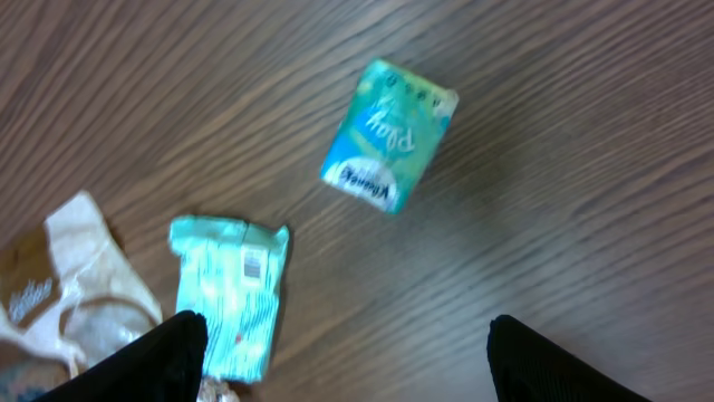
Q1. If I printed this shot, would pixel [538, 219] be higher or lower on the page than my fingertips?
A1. higher

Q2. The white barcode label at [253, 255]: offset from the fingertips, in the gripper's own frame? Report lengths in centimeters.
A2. 6.7 centimeters to the left, 6.2 centimeters down and 13.0 centimeters forward

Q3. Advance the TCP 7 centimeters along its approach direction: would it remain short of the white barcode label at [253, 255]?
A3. yes

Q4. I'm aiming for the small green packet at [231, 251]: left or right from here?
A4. left

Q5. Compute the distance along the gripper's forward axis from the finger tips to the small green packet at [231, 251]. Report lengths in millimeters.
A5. 131 millimeters

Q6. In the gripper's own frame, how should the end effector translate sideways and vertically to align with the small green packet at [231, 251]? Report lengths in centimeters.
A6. 8.2 centimeters to the left and 6.0 centimeters down

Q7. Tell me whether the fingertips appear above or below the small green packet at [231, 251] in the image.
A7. below

